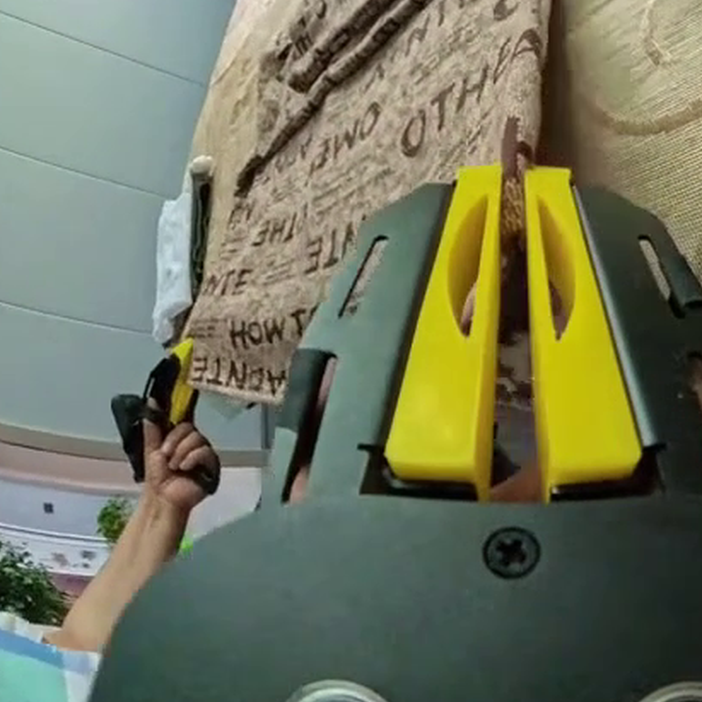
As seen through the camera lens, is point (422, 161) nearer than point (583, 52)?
No

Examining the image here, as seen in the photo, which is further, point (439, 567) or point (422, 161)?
point (422, 161)

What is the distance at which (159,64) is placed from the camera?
2.30 m

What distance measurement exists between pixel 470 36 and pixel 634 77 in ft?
0.58

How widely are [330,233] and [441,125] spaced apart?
0.615 feet

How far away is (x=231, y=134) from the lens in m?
1.23

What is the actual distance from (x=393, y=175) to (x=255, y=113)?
0.78 meters

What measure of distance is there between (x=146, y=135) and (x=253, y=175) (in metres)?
1.91

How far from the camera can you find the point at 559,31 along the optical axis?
0.26m

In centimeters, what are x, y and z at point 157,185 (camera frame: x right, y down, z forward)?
(-104.0, -76.4, 238.2)

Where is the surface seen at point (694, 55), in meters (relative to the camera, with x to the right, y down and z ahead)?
(0.173, -0.149, 0.168)

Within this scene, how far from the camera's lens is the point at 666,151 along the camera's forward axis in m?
0.19

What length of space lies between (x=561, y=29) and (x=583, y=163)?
0.12 metres

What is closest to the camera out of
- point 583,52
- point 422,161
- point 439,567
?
point 439,567

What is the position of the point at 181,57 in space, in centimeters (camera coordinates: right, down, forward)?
(-106.0, -149.3, 234.4)

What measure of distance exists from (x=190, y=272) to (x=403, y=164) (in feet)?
3.26

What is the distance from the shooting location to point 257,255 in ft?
2.25

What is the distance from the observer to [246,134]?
1.07 meters

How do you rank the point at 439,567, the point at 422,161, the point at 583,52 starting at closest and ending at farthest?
the point at 439,567, the point at 583,52, the point at 422,161

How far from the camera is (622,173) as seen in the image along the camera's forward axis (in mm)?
216

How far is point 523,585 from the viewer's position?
0.170 feet

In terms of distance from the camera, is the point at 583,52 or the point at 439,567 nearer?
the point at 439,567

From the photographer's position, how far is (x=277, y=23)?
102.8 cm
